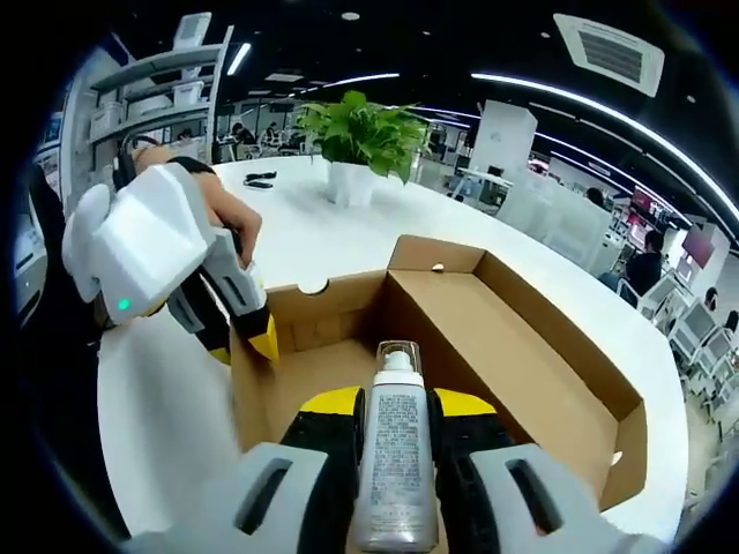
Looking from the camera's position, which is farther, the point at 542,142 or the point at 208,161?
the point at 542,142

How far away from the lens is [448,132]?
5.025 metres

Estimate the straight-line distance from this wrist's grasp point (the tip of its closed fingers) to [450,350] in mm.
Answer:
66

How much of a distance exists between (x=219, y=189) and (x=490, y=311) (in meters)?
0.278

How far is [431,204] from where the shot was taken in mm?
833

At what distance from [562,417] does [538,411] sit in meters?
0.031

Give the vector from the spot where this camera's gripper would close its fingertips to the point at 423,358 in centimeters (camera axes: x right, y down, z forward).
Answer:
(2.1, 1.4, 8.4)

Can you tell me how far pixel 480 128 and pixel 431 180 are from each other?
1.857 metres

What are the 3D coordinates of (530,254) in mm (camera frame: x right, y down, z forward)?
(431, -84, 638)

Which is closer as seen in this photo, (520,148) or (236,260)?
(236,260)

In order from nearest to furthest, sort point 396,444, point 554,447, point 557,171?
point 396,444 < point 554,447 < point 557,171

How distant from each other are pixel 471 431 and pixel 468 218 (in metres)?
0.806

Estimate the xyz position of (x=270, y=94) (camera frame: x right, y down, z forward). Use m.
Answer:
(-2.931, -4.751, 4.217)

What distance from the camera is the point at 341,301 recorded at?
23.7 centimetres

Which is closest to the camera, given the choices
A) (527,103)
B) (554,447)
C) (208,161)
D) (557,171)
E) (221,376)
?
(554,447)

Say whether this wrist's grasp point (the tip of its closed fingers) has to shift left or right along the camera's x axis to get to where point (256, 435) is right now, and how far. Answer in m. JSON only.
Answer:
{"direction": "left", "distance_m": 0.098}

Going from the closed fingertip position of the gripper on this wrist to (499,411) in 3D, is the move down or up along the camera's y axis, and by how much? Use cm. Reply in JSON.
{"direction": "down", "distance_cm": 3.4}

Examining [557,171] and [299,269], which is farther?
[557,171]

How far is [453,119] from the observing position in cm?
481.2

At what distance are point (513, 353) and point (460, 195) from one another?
3.680 m

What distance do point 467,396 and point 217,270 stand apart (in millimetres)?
166

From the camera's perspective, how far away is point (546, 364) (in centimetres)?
19.6

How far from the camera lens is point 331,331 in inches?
10.07

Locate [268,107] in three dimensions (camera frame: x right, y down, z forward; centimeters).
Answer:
(-298.3, -439.3, 440.1)

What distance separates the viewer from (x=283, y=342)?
0.230 metres

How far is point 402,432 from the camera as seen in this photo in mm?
83

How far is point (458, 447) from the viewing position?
64mm
